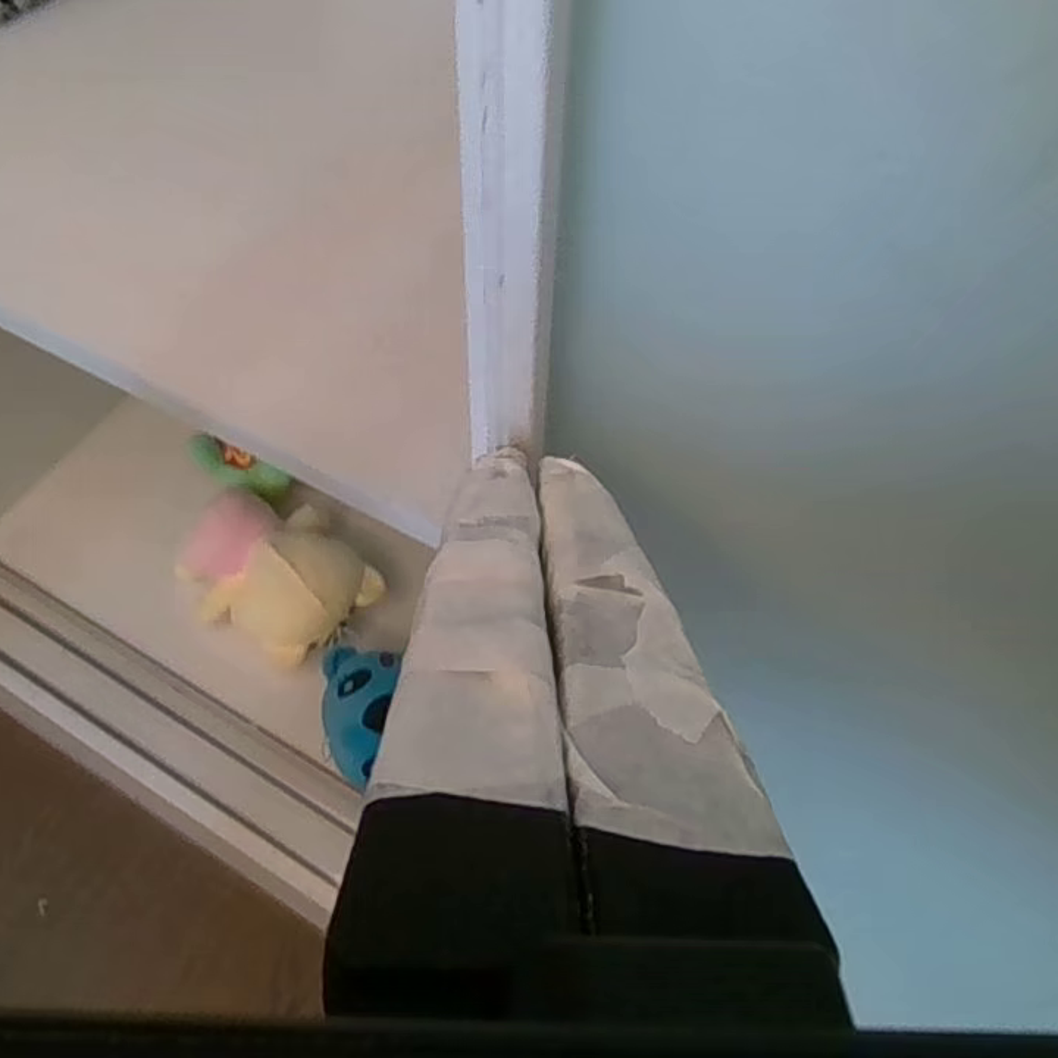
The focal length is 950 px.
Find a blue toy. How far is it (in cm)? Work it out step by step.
Position in the image: (360, 670)
Edges: (346, 779), (363, 652)
Span in pixels = √((363 − 346)² + (779 − 652)²) = 128 px
Actual span ≈ 10.2 cm
Distance from the camera = focal length × actual span ÷ span in pixels = 950 × 10.2 ÷ 128 = 75.7 cm
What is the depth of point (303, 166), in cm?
53.7
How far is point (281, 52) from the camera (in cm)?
61.3
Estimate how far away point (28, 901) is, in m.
0.84
